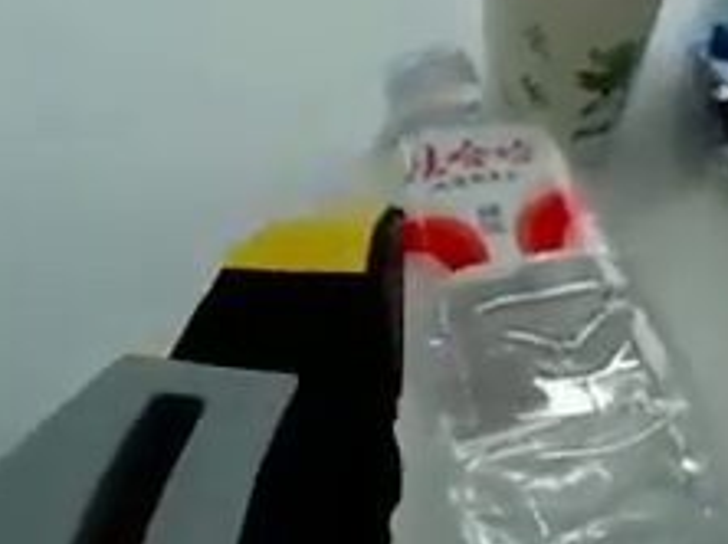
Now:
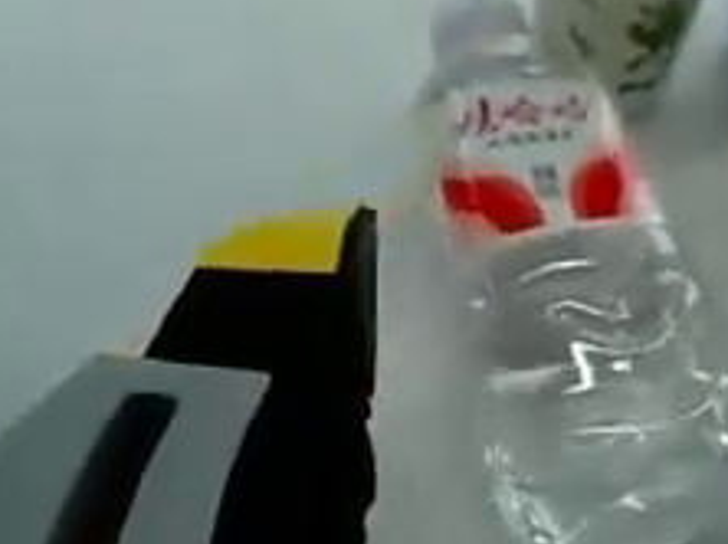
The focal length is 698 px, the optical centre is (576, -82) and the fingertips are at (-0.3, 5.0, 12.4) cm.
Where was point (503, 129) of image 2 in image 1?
[449, 172]
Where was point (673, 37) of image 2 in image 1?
[624, 81]
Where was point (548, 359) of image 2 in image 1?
[505, 392]
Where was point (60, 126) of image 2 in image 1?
[29, 185]
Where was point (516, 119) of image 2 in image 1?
[461, 162]
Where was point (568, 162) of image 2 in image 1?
[513, 201]
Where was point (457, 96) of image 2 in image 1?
[406, 144]
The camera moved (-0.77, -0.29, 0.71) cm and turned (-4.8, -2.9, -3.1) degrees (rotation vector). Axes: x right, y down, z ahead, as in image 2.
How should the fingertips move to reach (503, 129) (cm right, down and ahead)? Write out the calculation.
Match in image 1: (449, 172)
Lens distortion: too large to triangulate
Estimated depth ≈ 15.4 cm
Right of the camera ≈ -1.7 cm
Down from the camera ≈ 4.8 cm
Offset = (right, down, depth) - fingertips = (-1.7, 4.8, 15.4) - (-0.3, 5.0, 12.4) = (-1.4, -0.2, 3.0) cm
Between the fingers? no
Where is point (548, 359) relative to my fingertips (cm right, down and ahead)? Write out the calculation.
Match in image 1: (505, 392)
Lens distortion: too large to triangulate
Estimated depth ≈ 10.8 cm
Right of the camera ≈ -0.5 cm
Down from the camera ≈ 8.0 cm
Offset = (right, down, depth) - fingertips = (-0.5, 8.0, 10.8) - (-0.3, 5.0, 12.4) = (-0.2, 3.0, -1.6) cm
Between the fingers? no
